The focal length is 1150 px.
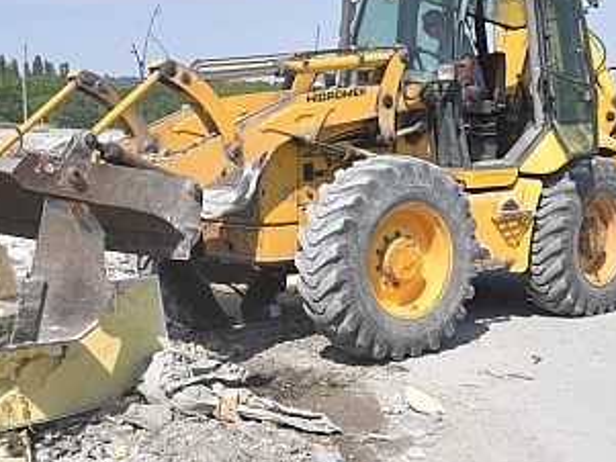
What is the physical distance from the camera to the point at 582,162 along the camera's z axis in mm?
9149

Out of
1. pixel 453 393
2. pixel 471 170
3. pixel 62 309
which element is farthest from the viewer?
pixel 471 170

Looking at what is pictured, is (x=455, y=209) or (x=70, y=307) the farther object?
(x=455, y=209)

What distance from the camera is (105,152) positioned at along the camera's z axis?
20.2 feet

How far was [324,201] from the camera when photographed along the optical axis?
6.99 meters

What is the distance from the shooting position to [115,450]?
5426mm

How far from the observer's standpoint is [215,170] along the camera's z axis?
7124 millimetres

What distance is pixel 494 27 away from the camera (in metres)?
9.10

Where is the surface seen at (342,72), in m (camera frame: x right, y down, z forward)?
(0.26, -1.16, 8.47)

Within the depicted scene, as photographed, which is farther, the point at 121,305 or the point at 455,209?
the point at 455,209

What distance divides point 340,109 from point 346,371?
69.1 inches

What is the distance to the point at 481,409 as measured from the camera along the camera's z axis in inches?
250

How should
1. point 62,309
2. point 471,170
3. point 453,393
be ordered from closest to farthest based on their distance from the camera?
point 62,309 < point 453,393 < point 471,170

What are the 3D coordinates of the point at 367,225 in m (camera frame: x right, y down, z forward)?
(0.36, -0.03, 6.96)

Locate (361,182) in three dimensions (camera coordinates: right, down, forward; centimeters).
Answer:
(33, -29, 704)

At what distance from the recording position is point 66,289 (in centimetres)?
558

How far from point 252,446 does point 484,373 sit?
87.2 inches

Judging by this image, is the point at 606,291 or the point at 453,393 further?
the point at 606,291

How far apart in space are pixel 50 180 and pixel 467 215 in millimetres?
3077

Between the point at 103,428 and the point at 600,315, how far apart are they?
465cm

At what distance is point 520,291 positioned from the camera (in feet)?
32.8

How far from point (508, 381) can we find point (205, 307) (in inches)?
97.0

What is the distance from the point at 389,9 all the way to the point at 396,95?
1141mm
